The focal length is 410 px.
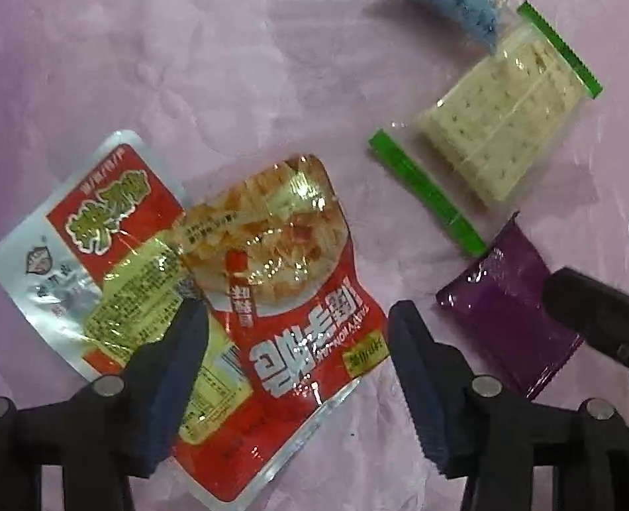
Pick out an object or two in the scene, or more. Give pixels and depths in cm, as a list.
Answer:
- red noodle-picture snack pouch [289, 287]: 13.8 cm
- silver-and-red foil pouch [77, 240]: 13.0 cm

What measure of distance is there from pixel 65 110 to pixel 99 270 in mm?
71

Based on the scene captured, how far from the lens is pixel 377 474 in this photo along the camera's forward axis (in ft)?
0.479

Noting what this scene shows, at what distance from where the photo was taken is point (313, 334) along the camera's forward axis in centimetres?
14.2

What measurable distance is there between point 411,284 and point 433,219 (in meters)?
0.028

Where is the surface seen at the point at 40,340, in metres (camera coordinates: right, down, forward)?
(-0.106, 0.037, 0.131)

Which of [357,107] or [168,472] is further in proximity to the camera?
[357,107]

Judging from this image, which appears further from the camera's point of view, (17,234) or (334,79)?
(334,79)

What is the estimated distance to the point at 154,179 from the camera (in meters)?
0.141

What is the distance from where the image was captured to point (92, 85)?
0.462ft

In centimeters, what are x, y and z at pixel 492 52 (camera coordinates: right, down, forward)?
(8.4, -9.1, 15.7)

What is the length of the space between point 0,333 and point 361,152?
6.57 inches

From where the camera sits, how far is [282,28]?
154 mm

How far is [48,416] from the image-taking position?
0.067 meters

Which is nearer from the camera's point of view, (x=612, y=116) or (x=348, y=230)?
(x=348, y=230)

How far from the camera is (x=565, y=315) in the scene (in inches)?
4.23

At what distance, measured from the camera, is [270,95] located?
151mm

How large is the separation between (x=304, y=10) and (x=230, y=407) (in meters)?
0.166
